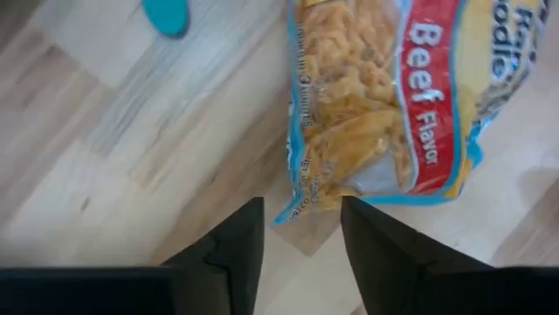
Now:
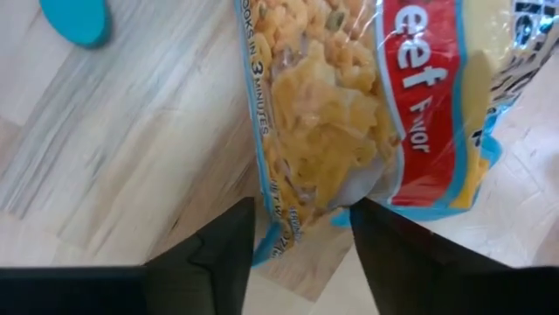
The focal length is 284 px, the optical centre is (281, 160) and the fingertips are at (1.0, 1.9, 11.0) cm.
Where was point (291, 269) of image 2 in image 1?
[297, 230]
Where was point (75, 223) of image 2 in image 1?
[140, 168]
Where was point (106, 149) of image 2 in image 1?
[170, 116]
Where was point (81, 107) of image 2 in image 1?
[159, 79]
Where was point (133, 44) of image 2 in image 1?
[202, 37]
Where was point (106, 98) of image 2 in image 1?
[176, 76]
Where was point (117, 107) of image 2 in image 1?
[183, 84]
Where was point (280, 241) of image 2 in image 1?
[300, 205]
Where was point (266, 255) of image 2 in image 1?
[288, 215]
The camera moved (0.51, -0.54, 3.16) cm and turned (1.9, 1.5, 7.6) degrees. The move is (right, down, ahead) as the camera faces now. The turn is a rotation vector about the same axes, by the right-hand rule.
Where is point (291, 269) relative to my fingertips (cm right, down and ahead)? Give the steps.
In image 1: (297, 230)
Lens distortion: small
Without the rotation = (297, 230) rotated by (-1.9, -1.5, -7.6) degrees = (299, 238)
Shift in y = 238 − 269 = -31 px
Pixels from centre = 238 − 160 = 78 px
Depth = (focal length × move down − pixels from centre × move ahead) / shift = (284 × (-0.54) − 78 × 3.16) / (-31) = (-153.36 − 246.48) / (-31) = -399.84 / (-31) = 12.9 cm
Right of the camera = (x − centre x) × depth / focal length = (291 − 281) × 12.9 / 284 = 0.5 cm
Down from the camera = (y − centre y) × depth / focal length = (269 − 160) × 12.9 / 284 = 5.0 cm
From the fingertips = (right, down, depth) − fingertips = (0.5, 5.0, 12.9) − (1.0, 1.9, 11.0) = (-0.5, 3.1, 1.9) cm
Would closing now pinch that exact spot? no
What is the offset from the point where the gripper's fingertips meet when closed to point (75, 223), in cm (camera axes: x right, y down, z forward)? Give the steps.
In image 1: (140, 168)
Lens distortion: small
Without the rotation = (140, 168) rotated by (-1.9, -1.5, -7.6) degrees = (133, 197)
Shift in x = 133 − 75 = 58 px
Pixels from centre = 133 − 281 = -148 px
Depth = (focal length × move right − pixels from centre × move ahead) / shift = (284 × 0.51 − (-148) × 3.16) / 58 = (144.84 − (-467.68)) / 58 = 612.52 / 58 = 10.6 cm
Right of the camera = (x − centre x) × depth / focal length = (75 − 281) × 10.6 / 284 = -7.7 cm
Down from the camera = (y − centre y) × depth / focal length = (223 − 160) × 10.6 / 284 = 2.4 cm
From the fingertips = (right, down, depth) − fingertips = (-7.7, 2.4, 10.6) − (1.0, 1.9, 11.0) = (-8.7, 0.5, -0.4) cm
Would closing now pinch that exact spot? no
